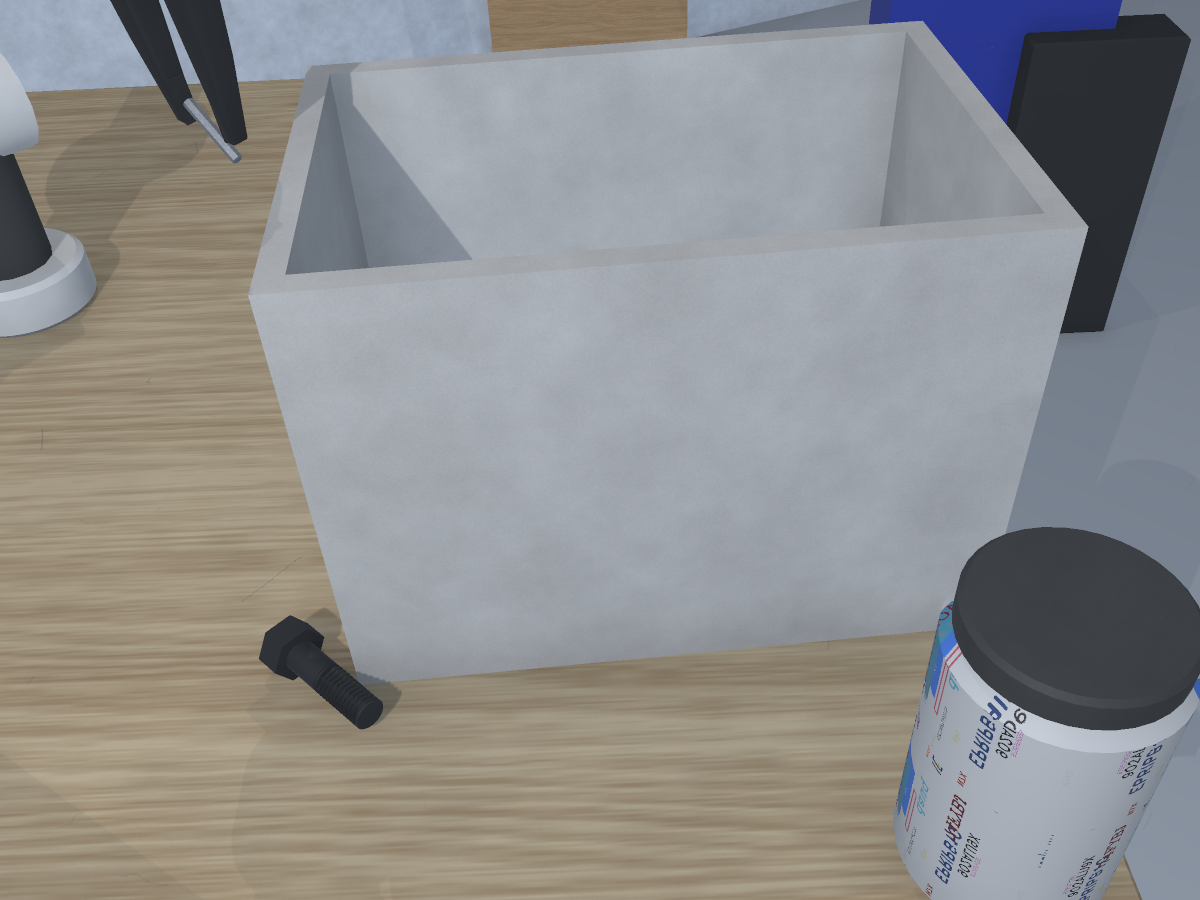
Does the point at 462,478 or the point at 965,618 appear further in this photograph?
the point at 462,478

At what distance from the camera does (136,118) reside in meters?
1.035

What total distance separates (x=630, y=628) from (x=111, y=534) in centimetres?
30.0

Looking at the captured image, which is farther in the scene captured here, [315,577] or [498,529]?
[315,577]

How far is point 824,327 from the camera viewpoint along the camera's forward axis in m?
0.432

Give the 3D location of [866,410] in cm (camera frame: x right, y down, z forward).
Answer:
(10.7, -1.6, 46.1)

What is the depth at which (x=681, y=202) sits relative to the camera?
1.984 ft

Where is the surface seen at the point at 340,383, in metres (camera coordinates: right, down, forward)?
(-0.097, -0.025, 0.430)

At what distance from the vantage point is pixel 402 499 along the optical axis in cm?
47.1

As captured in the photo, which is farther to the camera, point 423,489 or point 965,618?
point 423,489

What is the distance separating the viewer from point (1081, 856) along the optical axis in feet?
1.304

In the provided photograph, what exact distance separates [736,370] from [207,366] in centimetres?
43.2

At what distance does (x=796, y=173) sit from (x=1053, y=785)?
13.52 inches

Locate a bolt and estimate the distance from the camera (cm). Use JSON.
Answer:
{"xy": [318, 670], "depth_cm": 52.8}

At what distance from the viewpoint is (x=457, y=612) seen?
0.518 m

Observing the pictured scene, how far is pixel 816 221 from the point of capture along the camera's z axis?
619mm

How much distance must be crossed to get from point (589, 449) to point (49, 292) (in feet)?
1.601

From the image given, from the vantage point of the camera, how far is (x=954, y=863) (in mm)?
424
